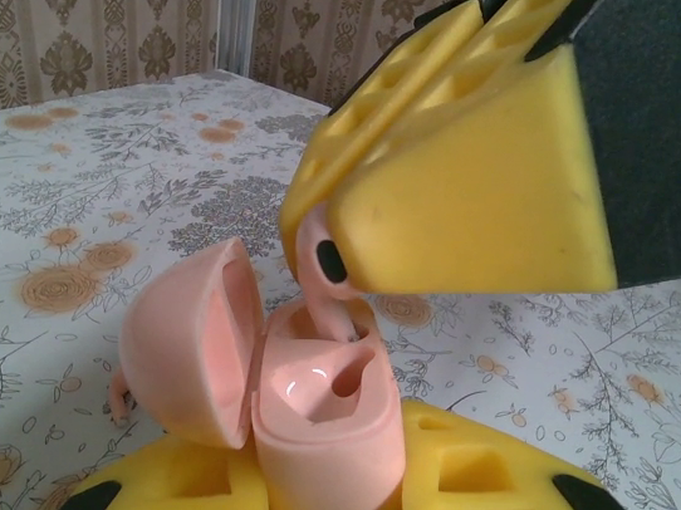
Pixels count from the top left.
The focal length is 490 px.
[INFO] point (328, 325) distance from lens (centimeters): 8
[INFO] point (362, 15) distance from lens (centimeters): 68
[INFO] point (599, 368) distance from lens (centimeters): 33
[INFO] point (186, 509) distance from lens (centimeters): 6
[INFO] point (436, 239) distance from lens (centimeters): 7
